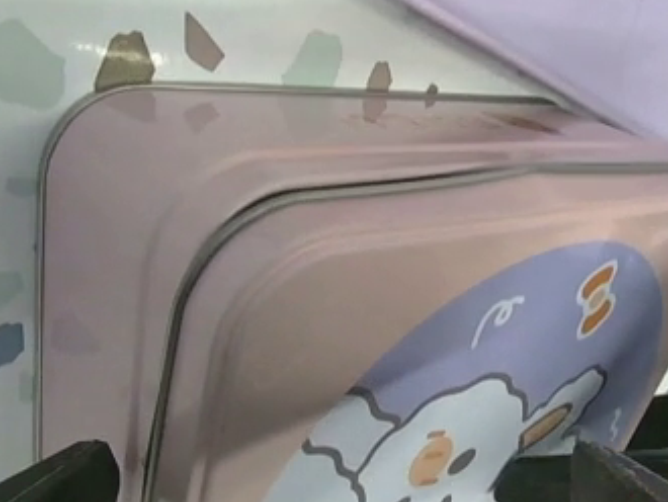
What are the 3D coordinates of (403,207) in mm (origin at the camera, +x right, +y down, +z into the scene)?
(12, -7, 134)

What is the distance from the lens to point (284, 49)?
19.1 cm

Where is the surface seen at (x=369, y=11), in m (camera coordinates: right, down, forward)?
(0.009, -0.059, 0.202)

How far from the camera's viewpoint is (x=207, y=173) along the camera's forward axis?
0.133 meters

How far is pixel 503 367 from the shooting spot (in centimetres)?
17.4

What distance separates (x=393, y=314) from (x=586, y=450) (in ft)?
0.137

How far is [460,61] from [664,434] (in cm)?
15.3

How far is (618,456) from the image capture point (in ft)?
0.414

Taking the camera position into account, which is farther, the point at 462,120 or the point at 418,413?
the point at 462,120

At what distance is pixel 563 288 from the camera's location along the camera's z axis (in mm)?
173

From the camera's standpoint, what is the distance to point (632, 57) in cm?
27.7

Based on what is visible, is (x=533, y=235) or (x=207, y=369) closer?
(x=207, y=369)

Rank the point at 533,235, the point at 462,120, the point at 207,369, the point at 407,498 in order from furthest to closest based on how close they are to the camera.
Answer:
the point at 462,120, the point at 407,498, the point at 533,235, the point at 207,369

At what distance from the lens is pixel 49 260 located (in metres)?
0.167

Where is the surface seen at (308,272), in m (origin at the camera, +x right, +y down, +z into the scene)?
(-0.004, 0.003, 0.120)

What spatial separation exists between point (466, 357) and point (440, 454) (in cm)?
3.0

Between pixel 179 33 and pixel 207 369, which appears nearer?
pixel 207 369

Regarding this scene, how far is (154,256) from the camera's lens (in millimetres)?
128

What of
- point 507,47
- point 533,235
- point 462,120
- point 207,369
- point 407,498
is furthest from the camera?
point 507,47

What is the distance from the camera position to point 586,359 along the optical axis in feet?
0.657

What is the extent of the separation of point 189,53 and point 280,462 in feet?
0.298

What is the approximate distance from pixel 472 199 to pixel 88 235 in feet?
0.233

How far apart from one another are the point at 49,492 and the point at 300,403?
0.137ft
